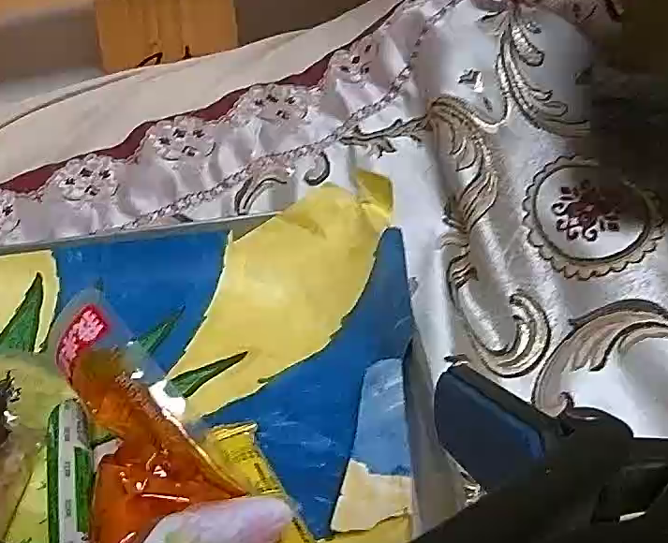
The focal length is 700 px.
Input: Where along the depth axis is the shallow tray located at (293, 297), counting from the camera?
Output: 344 millimetres
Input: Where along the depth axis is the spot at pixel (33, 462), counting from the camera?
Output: 254 millimetres
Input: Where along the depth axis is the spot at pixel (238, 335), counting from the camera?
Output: 333 millimetres
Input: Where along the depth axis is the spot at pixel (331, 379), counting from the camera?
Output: 297 millimetres
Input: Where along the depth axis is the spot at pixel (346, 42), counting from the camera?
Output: 511 millimetres
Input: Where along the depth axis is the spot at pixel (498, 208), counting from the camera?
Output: 347 millimetres
